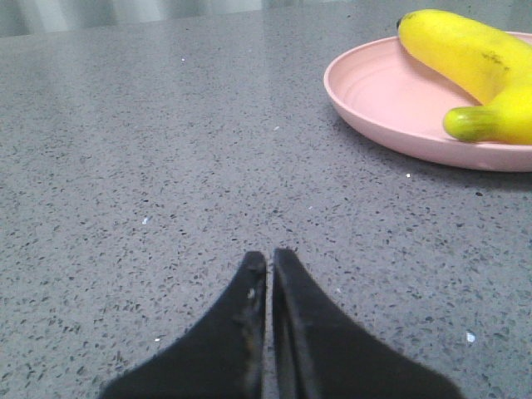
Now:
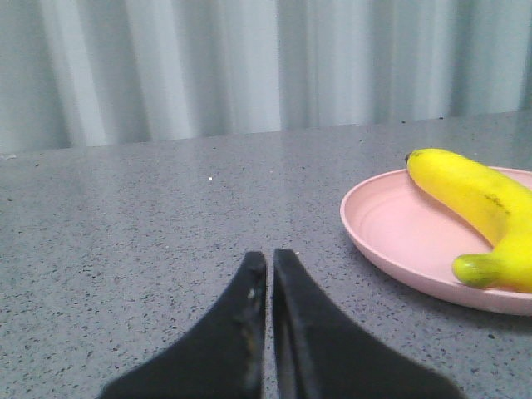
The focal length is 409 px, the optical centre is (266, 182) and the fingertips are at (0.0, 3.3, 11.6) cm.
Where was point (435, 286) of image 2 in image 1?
[422, 146]
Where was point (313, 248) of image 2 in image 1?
[294, 122]
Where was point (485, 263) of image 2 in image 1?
[481, 114]
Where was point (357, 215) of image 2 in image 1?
[343, 85]
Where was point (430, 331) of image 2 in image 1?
[414, 192]
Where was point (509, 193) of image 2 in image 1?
[509, 48]
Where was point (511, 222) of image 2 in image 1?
[510, 77]
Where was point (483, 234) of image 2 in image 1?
[478, 99]
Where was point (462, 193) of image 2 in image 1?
[457, 54]
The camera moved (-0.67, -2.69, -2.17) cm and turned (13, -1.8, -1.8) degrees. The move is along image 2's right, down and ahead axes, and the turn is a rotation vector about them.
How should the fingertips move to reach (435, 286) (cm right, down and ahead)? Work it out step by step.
Match in image 1: (422, 146)
Lens distortion: small
With the camera's turn undone = (422, 146) rotated by (-13, 1.8, 1.8) degrees = (438, 245)
Parallax in y = 245 - 286 = -41 px
Pixels from centre = 245 - 182 = 63 px
Depth = (focal length * move down - pixels from centre * move ahead) / parallax = (409 * (-2.69) - 63 * (-2.17)) / (-41) = (-1100.21 - (-136.71)) / (-41) = -963.5 / (-41) = 23.5 cm
Right of the camera = (x - centre x) * depth / focal length = (435 - 266) * 23.5 / 409 = 9.7 cm
Down from the camera = (y - centre y) * depth / focal length = (286 - 182) * 23.5 / 409 = 6.0 cm
From the fingertips = (right, down, depth) - fingertips = (9.7, 6.0, 23.5) - (0.0, 3.3, 11.6) = (9.7, 2.7, 11.9) cm
Is that point where the fingertips would close? no
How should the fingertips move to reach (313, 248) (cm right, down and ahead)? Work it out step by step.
Match in image 1: (294, 122)
Lens distortion: small
With the camera's turn undone = (294, 122) rotated by (-13, 1.8, 1.8) degrees = (307, 216)
Parallax in y = 216 - 248 = -32 px
Pixels from centre = 216 - 182 = 34 px
Depth = (focal length * move down - pixels from centre * move ahead) / parallax = (409 * (-2.69) - 34 * (-2.17)) / (-32) = (-1100.21 - (-73.78)) / (-32) = -1026.43 / (-32) = 32.1 cm
Right of the camera = (x - centre x) * depth / focal length = (313 - 266) * 32.1 / 409 = 3.7 cm
Down from the camera = (y - centre y) * depth / focal length = (248 - 182) * 32.1 / 409 = 5.2 cm
From the fingertips = (right, down, depth) - fingertips = (3.7, 5.2, 32.1) - (0.0, 3.3, 11.6) = (3.7, 1.9, 20.5) cm
Is that point where the fingertips would close? no
